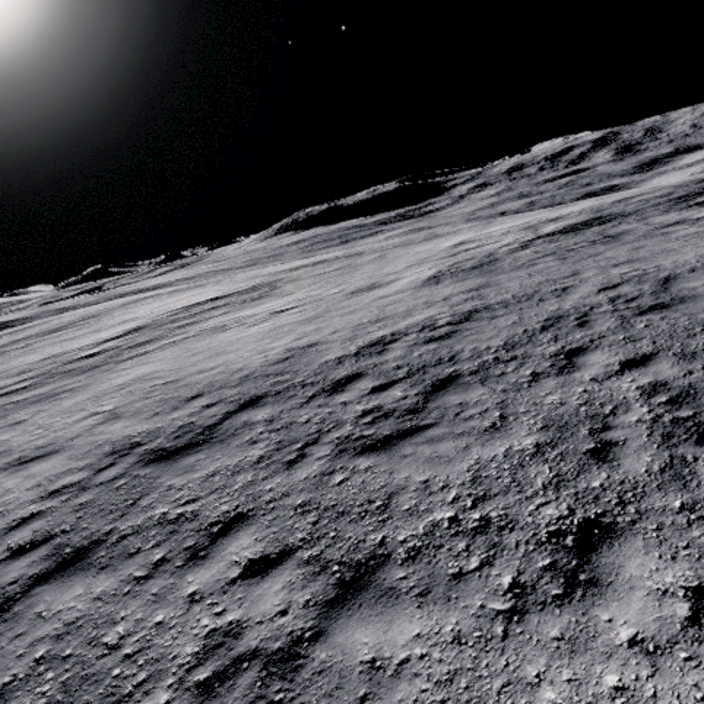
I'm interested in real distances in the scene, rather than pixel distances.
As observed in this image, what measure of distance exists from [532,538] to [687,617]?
1.31m

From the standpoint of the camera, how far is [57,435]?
11498 millimetres

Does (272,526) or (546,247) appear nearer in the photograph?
(272,526)

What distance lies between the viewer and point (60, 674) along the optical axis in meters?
4.52

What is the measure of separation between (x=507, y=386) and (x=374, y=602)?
412cm

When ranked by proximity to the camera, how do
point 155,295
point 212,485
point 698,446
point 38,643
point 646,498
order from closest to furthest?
1. point 646,498
2. point 698,446
3. point 38,643
4. point 212,485
5. point 155,295

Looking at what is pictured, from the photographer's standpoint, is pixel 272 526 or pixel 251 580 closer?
pixel 251 580

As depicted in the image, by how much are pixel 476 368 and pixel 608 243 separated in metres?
9.98

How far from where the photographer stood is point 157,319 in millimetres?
29010

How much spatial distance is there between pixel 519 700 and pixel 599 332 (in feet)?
21.4

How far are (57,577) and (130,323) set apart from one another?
26.9m

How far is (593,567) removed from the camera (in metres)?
3.77

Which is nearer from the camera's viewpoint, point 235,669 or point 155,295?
point 235,669

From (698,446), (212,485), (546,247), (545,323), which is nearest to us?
(698,446)

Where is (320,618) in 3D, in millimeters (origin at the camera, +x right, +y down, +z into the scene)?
(-272, 2392, 4169)

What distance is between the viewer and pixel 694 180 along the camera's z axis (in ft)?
91.3

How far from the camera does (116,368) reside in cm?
1730

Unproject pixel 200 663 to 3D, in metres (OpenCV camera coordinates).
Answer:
(-1.31, 2.73, 4.12)

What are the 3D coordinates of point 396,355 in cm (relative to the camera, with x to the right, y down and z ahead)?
(97, 9, 988)

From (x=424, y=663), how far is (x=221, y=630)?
2.01 metres

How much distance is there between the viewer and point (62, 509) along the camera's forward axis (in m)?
7.74

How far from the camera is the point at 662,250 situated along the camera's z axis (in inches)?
472

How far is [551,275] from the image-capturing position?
1269 centimetres
